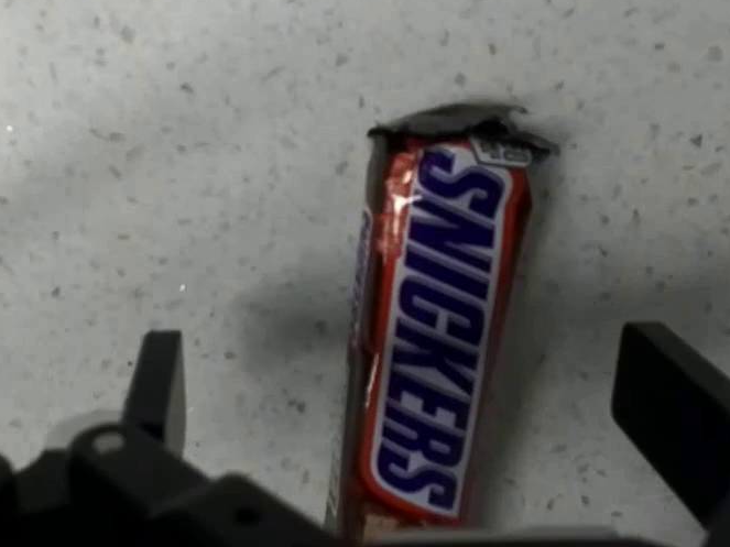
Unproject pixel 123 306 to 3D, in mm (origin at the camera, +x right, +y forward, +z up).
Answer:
(-55, 179, -8)

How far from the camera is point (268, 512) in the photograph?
90mm

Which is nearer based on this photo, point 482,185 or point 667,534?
point 482,185

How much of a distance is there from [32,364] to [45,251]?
0.028m

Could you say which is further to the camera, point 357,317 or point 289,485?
point 289,485

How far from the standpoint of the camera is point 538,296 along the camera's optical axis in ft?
0.612

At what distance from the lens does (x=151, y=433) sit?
118mm

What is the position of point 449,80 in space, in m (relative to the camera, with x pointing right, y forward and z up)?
(0.017, 0.172, 0.040)

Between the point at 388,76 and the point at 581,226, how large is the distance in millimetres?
53

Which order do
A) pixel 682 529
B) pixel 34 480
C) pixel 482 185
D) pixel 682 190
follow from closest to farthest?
pixel 34 480, pixel 482 185, pixel 682 190, pixel 682 529

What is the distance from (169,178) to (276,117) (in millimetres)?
27

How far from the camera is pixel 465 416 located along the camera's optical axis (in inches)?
6.65

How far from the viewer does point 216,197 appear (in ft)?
0.572

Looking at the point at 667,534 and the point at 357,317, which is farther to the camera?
the point at 667,534

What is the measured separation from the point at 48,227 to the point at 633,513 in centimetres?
15.3

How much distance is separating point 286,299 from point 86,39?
2.82 inches

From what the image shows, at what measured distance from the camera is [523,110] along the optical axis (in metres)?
0.174

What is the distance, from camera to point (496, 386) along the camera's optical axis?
192 millimetres

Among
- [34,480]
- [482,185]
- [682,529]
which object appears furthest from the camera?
[682,529]

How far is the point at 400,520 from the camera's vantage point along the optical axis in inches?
6.88

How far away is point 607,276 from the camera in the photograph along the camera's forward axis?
7.34 inches

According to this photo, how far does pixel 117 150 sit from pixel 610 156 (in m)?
0.106

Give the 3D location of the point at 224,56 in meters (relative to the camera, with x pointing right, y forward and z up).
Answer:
(-0.030, 0.167, 0.046)
